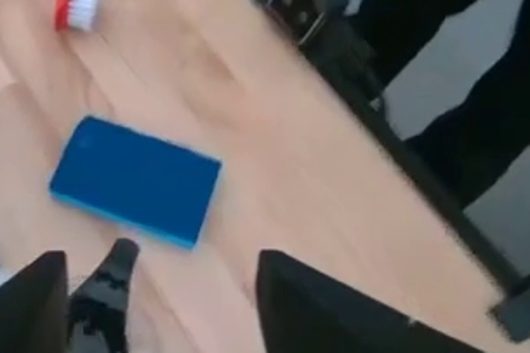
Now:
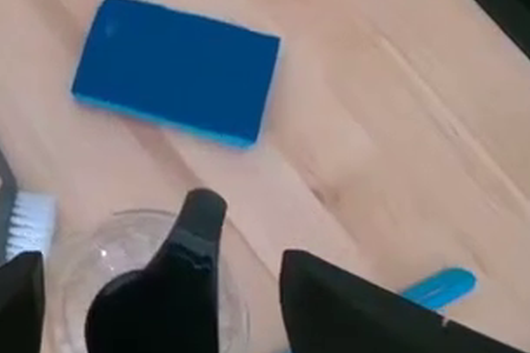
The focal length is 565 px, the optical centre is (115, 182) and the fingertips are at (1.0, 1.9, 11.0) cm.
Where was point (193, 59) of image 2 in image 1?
[150, 172]
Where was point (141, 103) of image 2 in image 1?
[105, 203]
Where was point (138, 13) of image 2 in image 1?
[109, 132]
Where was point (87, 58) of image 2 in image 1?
[64, 163]
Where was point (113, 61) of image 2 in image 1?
[86, 168]
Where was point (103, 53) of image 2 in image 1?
[78, 160]
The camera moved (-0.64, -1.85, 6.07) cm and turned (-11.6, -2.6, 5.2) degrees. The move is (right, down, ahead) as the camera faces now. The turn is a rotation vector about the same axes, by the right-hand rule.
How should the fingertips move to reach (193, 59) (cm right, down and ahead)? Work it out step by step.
Match in image 1: (150, 172)
Lens distortion: small
Without the rotation = (150, 172) rotated by (11.6, 2.6, -5.2) degrees = (171, 51)
Parallax in x = 171 − 193 = -22 px
Pixels from centre = 171 − 115 = 56 px
Depth = (focal length × move right − pixels from centre × move ahead) / parallax = (565 × (-0.64) − 56 × 6.07) / (-22) = (-361.6 − 339.92) / (-22) = -701.52 / (-22) = 31.9 cm
Right of the camera = (x − centre x) × depth / focal length = (193 − 115) × 31.9 / 565 = 4.4 cm
Down from the camera = (y − centre y) × depth / focal length = (59 − 182) × 31.9 / 565 = -6.9 cm
From the fingertips = (right, down, depth) − fingertips = (4.4, -6.9, 31.9) − (1.0, 1.9, 11.0) = (3.4, -8.8, 20.9) cm
Between the fingers? no
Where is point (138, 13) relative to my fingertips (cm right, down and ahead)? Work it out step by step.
Match in image 1: (109, 132)
Lens distortion: small
Without the rotation = (109, 132) rotated by (11.6, 2.6, -5.2) degrees = (125, 13)
Parallax in x = 125 − 138 = -13 px
Pixels from centre = 125 − 115 = 10 px
Depth = (focal length × move right − pixels from centre × move ahead) / parallax = (565 × (-0.64) − 10 × 6.07) / (-13) = (-361.6 − 60.7) / (-13) = -422.3 / (-13) = 32.5 cm
Right of the camera = (x − centre x) × depth / focal length = (138 − 115) × 32.5 / 565 = 1.3 cm
Down from the camera = (y − centre y) × depth / focal length = (13 − 182) × 32.5 / 565 = -9.7 cm
From the fingertips = (right, down, depth) − fingertips = (1.3, -9.7, 32.5) − (1.0, 1.9, 11.0) = (0.3, -11.6, 21.5) cm
Between the fingers? no
